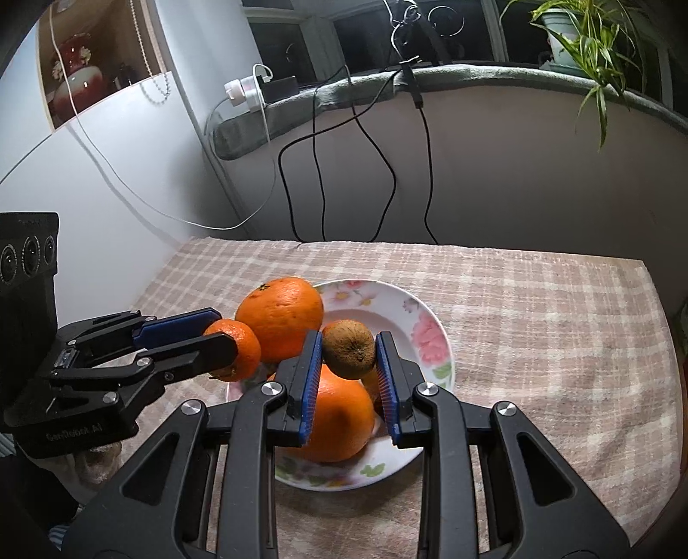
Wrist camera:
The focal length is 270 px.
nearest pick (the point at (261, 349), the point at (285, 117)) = The point at (261, 349).
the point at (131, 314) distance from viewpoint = 13.8 cm.
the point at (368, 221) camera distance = 48.6 cm.
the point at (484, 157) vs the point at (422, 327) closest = The point at (422, 327).
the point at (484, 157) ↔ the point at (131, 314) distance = 43.5 cm.
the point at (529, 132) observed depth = 25.8 cm.
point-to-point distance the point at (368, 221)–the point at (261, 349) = 36.1 cm.
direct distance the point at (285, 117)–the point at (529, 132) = 38.7 cm.
